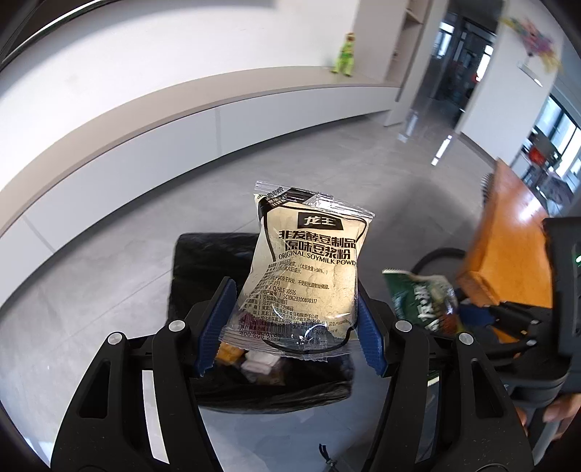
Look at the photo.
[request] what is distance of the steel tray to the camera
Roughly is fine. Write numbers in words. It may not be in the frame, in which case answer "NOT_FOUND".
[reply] NOT_FOUND
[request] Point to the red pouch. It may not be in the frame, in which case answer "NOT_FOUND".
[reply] NOT_FOUND
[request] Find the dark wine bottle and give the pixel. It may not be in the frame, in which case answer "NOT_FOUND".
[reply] NOT_FOUND
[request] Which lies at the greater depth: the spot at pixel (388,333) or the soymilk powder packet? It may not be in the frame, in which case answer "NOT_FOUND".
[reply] The soymilk powder packet
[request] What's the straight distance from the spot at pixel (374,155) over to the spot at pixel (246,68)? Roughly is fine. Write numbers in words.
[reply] Seven hundred eighty-five millimetres
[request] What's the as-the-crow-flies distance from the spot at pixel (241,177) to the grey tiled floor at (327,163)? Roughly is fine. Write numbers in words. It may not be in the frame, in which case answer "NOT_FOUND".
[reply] Three hundred ninety-six millimetres
